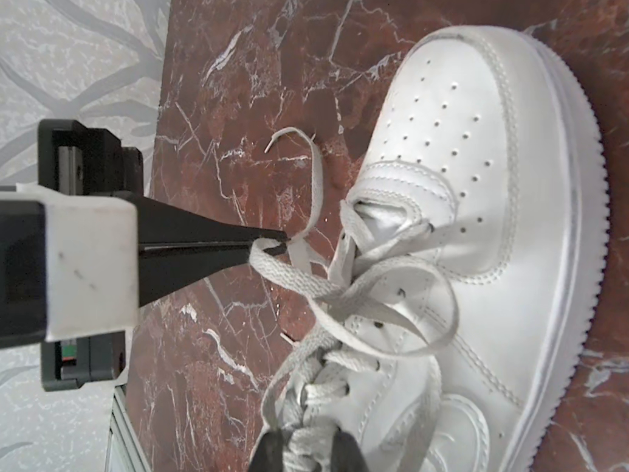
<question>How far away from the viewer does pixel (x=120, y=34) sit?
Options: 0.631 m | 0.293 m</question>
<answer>0.631 m</answer>
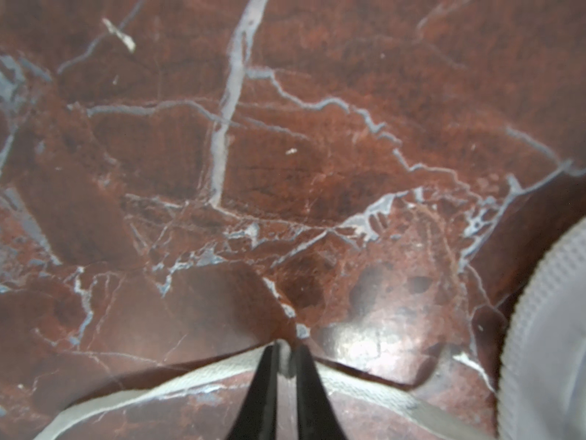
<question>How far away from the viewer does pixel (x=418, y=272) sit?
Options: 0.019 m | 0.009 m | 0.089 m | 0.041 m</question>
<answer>0.089 m</answer>
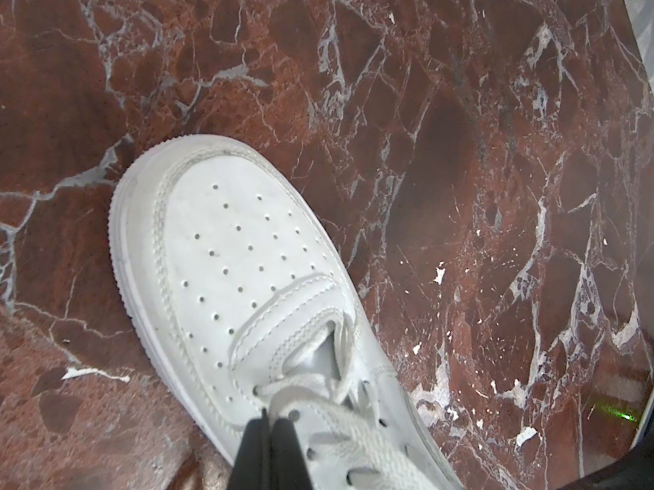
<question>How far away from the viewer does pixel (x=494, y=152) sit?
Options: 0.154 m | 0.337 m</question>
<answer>0.337 m</answer>
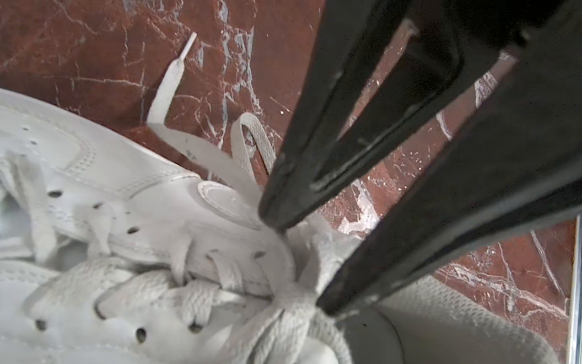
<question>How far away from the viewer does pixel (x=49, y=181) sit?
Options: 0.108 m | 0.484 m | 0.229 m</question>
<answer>0.108 m</answer>
